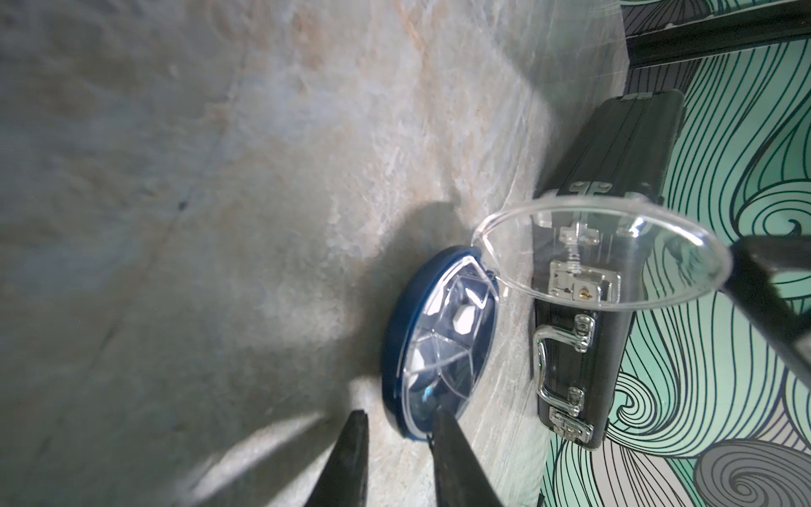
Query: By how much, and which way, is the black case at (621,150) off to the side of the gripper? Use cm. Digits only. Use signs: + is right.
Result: +16.1
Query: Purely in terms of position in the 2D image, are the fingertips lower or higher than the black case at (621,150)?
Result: lower
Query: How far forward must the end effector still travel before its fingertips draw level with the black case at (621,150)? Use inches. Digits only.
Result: 6.1
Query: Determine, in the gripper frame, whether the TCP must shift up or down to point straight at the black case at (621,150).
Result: up
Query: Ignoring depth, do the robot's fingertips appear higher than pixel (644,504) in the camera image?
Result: yes
